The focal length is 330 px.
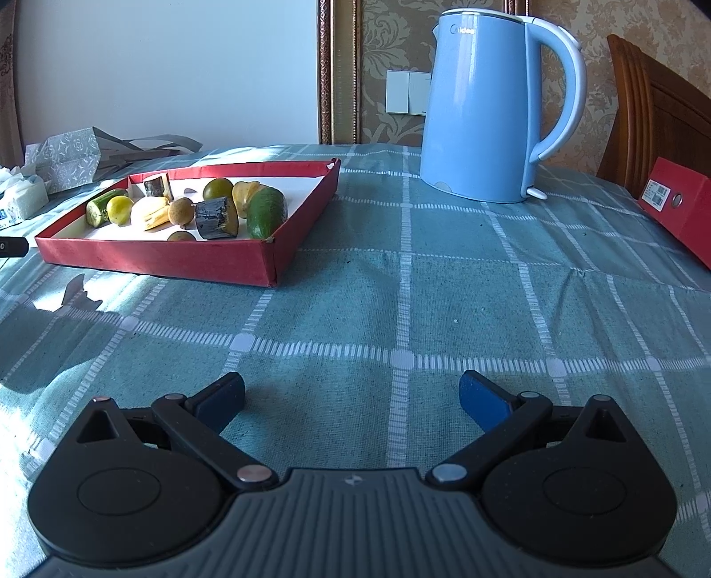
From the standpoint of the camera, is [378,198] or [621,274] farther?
[378,198]

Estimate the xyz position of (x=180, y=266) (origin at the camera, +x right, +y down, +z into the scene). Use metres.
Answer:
(-0.123, -0.021, 0.215)

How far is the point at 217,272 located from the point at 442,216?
8.51 inches

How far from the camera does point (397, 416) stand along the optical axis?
5.69 inches

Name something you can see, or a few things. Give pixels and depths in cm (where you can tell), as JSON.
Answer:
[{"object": "wooden chair", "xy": [658, 116]}, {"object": "tray", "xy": [156, 262], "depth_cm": 21.9}, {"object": "avocado", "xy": [265, 211], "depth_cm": 24.3}, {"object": "blue kettle", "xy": [485, 107], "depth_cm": 30.1}, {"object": "red box", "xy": [680, 202]}]

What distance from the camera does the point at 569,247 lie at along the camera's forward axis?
0.891ft

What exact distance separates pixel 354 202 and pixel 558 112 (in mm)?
596

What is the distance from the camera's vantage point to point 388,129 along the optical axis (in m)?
0.61

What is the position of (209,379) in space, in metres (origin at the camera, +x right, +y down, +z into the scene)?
(-0.074, 0.043, 0.159)

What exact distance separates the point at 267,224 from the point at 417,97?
498 millimetres

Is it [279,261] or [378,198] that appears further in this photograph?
[378,198]

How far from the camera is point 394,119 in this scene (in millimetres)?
595

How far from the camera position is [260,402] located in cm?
15.0

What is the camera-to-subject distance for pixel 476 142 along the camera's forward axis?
1.068ft

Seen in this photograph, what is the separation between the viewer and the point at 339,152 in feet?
1.72

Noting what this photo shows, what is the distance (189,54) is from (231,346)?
2.643ft

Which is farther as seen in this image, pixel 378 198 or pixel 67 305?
pixel 378 198

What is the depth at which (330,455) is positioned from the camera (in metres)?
0.13
